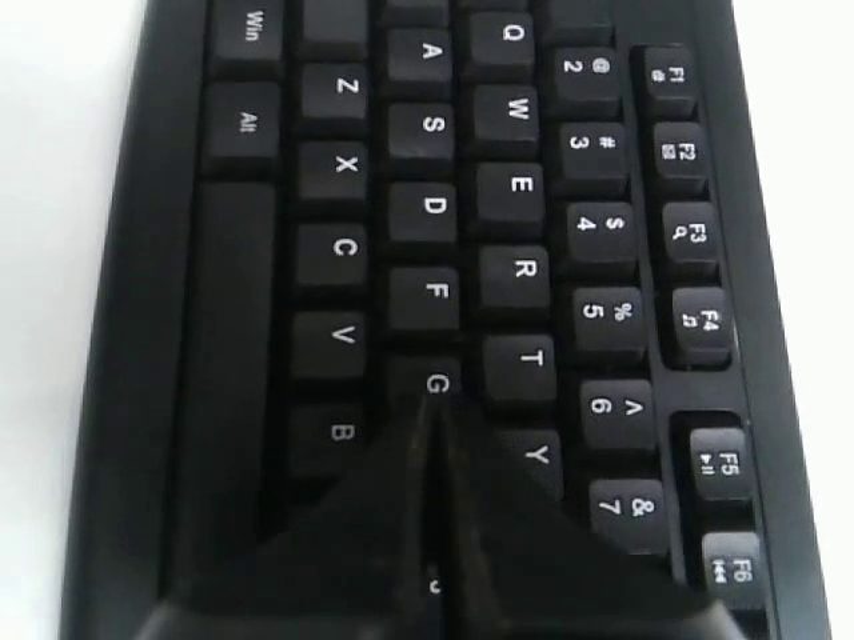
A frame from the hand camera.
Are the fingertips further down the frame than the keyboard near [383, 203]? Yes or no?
Yes.
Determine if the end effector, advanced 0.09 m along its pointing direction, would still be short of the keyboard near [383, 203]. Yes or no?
No.
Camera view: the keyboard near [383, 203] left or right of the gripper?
Left.
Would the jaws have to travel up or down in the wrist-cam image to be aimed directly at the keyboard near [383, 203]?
Up.
